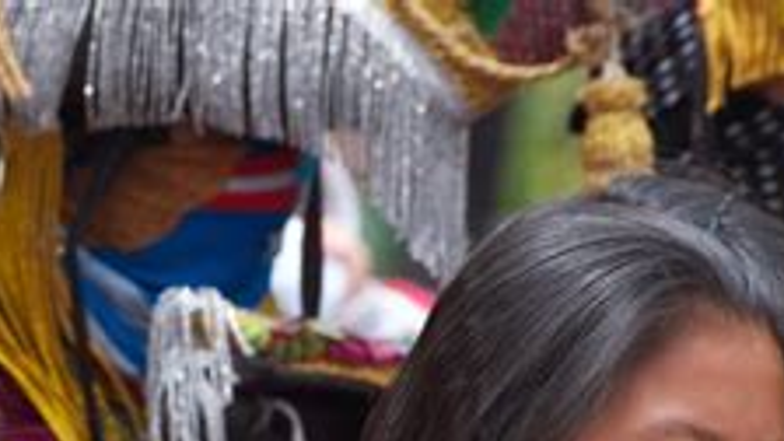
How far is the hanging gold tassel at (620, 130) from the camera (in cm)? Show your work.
Endpoints: (607, 63), (624, 175)
Physical size: about 12.3 cm
Size in the image = sqrt((624 - 607)^2 + (175 - 63)^2) = 113 px
Focal length: about 6910 px
Depth = focal length * physical size / size in the image = 6910 * 12.3 / 113 = 752.2 cm
